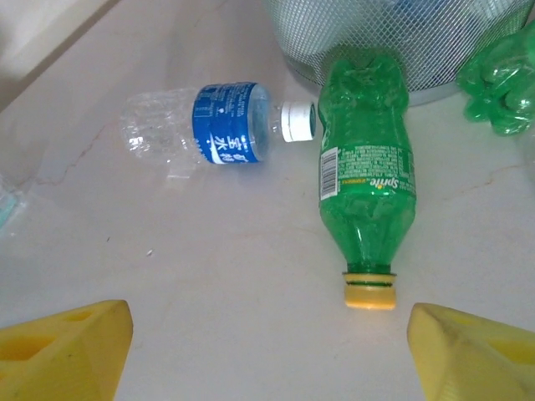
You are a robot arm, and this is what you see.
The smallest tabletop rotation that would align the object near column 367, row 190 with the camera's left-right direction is 83 deg.
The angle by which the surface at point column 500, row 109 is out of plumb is 4 deg.
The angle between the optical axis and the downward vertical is 32 deg.
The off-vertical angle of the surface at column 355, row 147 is 83 deg.
